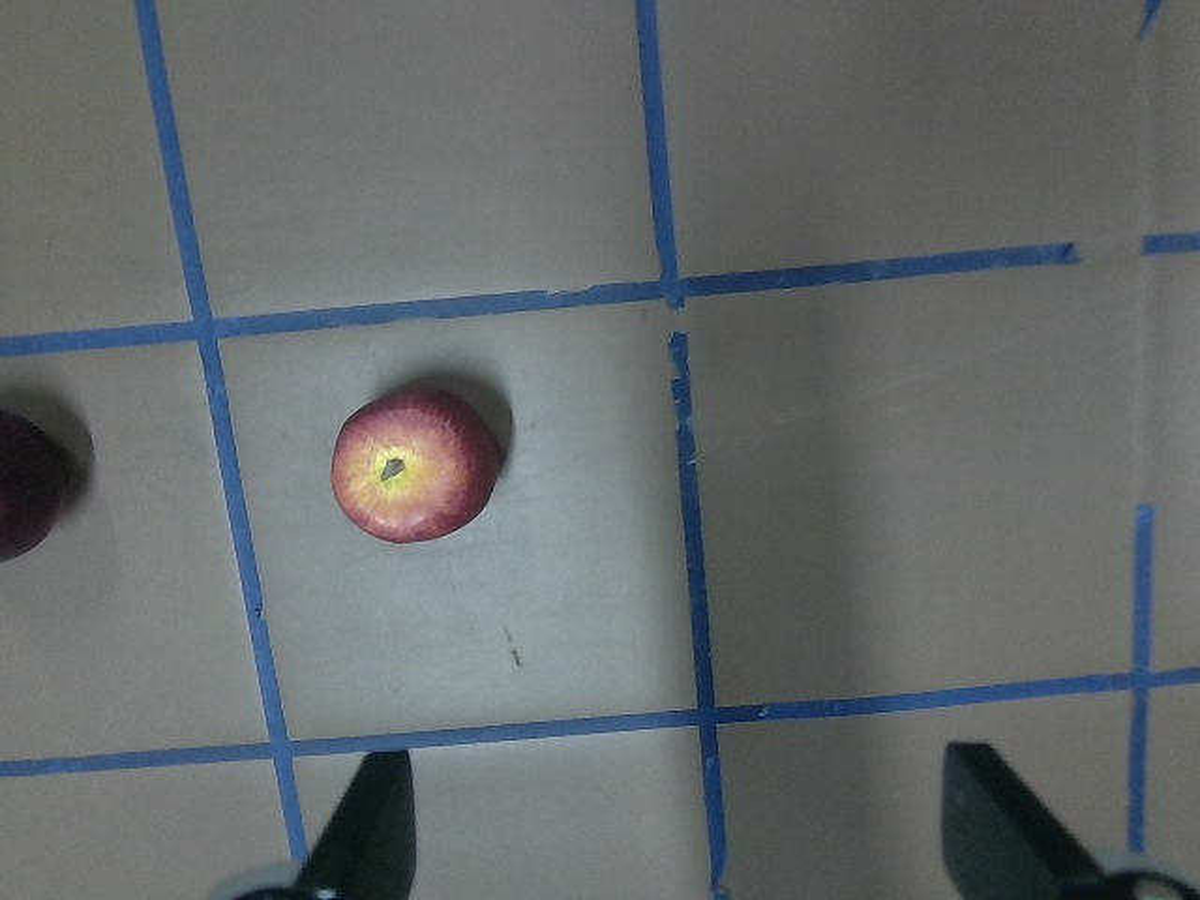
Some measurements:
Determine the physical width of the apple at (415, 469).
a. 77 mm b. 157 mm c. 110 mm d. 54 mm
a. 77 mm
